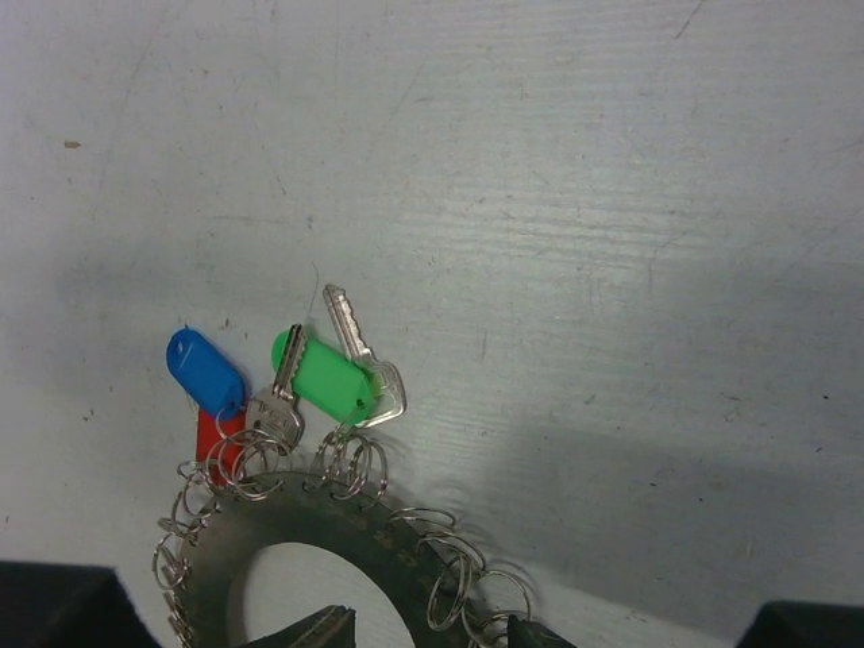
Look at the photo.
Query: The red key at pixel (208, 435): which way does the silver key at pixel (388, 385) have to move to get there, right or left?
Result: Left
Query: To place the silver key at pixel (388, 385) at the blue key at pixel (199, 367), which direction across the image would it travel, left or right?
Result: Left
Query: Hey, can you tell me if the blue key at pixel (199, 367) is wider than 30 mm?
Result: No
